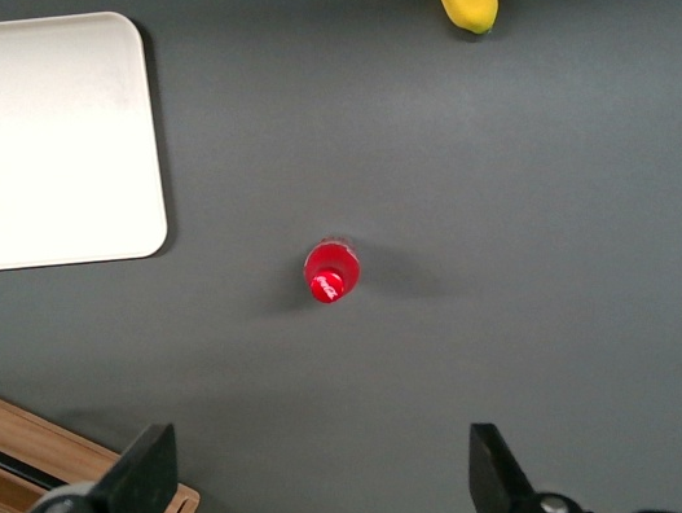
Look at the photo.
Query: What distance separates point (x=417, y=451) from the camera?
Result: 0.616 m
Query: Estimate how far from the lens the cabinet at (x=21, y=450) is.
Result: 0.547 m
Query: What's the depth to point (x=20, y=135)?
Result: 0.573 m
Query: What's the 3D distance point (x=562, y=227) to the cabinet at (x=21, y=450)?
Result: 0.660 m
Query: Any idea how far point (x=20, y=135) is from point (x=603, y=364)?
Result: 0.740 m
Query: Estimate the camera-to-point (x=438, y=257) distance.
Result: 0.586 m
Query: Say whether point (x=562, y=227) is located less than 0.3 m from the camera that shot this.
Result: no
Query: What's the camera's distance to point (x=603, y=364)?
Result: 0.599 m
